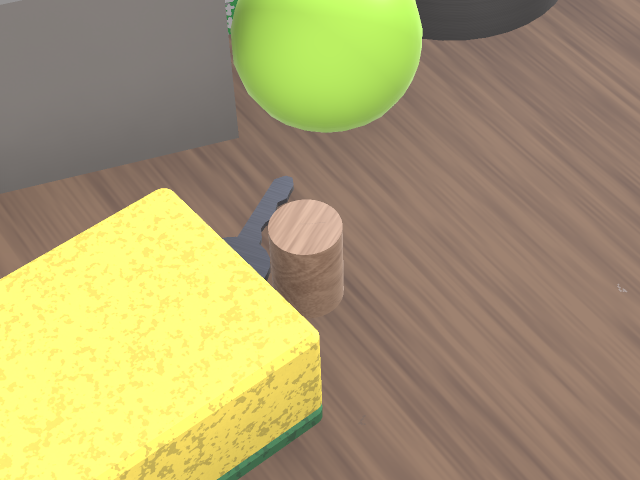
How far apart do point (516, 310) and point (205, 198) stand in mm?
110

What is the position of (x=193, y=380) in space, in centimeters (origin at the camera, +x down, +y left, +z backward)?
(3.6, 3.2, -32.6)

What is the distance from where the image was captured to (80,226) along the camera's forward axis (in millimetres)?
416

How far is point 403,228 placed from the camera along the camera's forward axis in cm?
41.2

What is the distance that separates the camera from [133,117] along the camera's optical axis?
1.380 ft

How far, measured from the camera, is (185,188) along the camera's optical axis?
0.426 meters

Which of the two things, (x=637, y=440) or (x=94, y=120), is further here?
(x=94, y=120)

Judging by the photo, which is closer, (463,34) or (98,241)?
(98,241)

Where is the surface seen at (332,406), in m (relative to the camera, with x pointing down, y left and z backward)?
(0.048, -0.004, -0.367)

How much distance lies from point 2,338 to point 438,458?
123mm

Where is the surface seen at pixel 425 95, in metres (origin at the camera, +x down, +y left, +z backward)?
(-0.051, -0.038, -0.454)

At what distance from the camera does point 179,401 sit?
1.055ft

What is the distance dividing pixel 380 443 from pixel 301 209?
0.073 m

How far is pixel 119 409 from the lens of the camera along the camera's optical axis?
0.320m

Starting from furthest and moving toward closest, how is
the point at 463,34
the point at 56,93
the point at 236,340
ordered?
the point at 463,34, the point at 56,93, the point at 236,340

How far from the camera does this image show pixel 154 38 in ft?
1.311

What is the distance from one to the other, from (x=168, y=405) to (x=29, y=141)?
132 mm

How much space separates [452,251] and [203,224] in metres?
0.087

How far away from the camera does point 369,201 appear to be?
1.379 ft

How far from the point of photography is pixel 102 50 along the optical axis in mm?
397

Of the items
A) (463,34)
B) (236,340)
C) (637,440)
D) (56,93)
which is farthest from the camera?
(463,34)

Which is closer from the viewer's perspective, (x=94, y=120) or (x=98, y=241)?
(x=98, y=241)
